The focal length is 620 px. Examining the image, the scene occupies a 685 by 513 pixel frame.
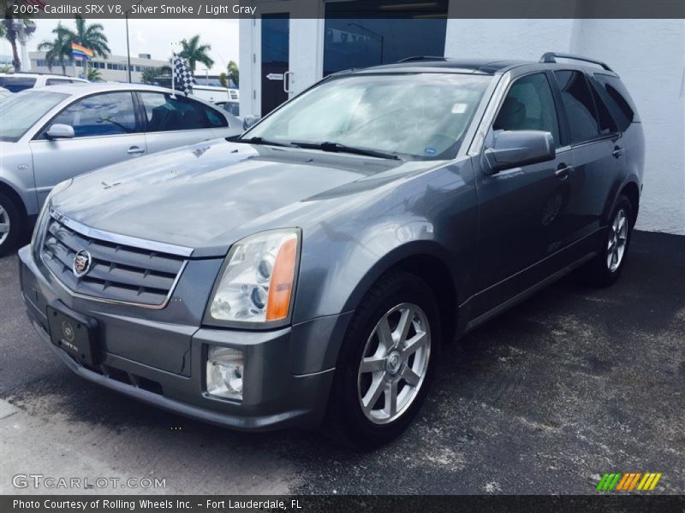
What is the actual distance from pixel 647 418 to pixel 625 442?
1.02 feet

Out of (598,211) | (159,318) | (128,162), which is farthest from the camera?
(598,211)

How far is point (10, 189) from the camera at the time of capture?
5.38 metres

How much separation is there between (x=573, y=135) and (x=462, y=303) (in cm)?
169

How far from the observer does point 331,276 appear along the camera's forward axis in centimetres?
227

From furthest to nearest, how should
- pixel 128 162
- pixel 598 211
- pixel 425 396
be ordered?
1. pixel 598 211
2. pixel 128 162
3. pixel 425 396

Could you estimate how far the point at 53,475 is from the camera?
2.43 m

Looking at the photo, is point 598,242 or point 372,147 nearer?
point 372,147

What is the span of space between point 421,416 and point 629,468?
0.92 meters

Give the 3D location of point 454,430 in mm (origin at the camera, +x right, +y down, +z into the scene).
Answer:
(517, 805, 2873)

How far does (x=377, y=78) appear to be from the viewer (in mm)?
3766

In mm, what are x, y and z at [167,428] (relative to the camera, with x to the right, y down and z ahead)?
(-783, 772, 2779)

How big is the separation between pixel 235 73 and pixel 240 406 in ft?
253

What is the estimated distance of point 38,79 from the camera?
42.2 ft

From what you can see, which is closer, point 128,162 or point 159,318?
point 159,318

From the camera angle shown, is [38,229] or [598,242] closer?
[38,229]

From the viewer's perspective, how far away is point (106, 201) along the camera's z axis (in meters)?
2.70

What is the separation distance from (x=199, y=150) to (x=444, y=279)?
160 centimetres

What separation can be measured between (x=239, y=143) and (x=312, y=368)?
6.40 feet

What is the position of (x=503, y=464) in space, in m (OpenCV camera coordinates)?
(0.68, 0.88, 2.63)

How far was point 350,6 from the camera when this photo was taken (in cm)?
947

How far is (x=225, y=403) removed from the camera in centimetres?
221

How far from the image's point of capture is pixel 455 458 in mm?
2648
